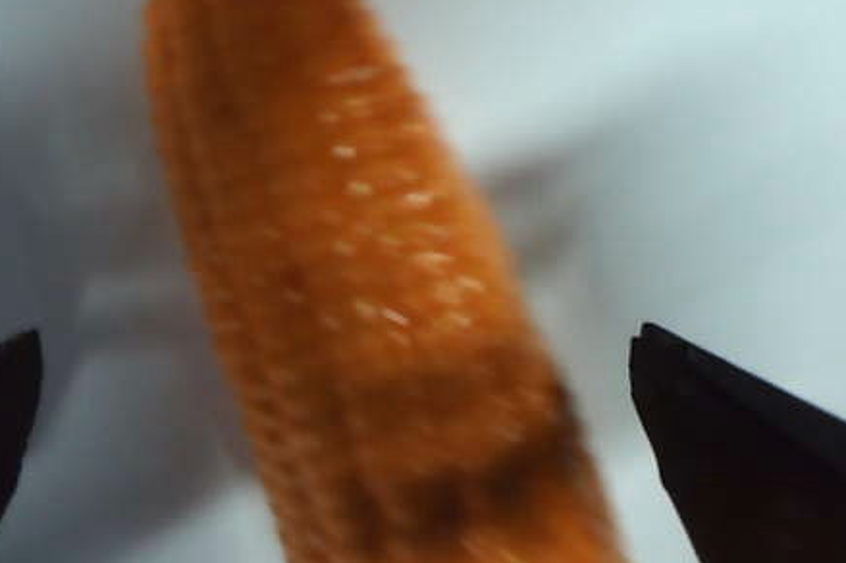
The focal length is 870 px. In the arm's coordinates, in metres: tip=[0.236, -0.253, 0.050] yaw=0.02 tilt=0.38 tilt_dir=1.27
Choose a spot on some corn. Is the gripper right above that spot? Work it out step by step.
Corn: pixel (426, 469)
Where the gripper would land: (339, 357)
Error right in the image ≈ 0.008 m
Error up in the image ≈ -0.009 m
Image right, in the arm's axes = (cos(yaw), sin(yaw)) = (cos(0.02), sin(0.02)) = (1.000, 0.020)
Image up, in the arm's axes = (-sin(yaw), cos(yaw)) = (-0.020, 1.000)
Move = error right × image right + error up × image up = 0.008 × (1.000, 0.020) + (-0.009) × (-0.020, 1.000) = (0.008, -0.009) m
Goal = tip + move = (0.236, -0.253) + (0.008, -0.009) = (0.244, -0.262) m
Distance to move = √(0.008² + (-0.009)²) = 0.012 m
Lined up (within 0.02 m)? 0.012 < 0.02, so yes
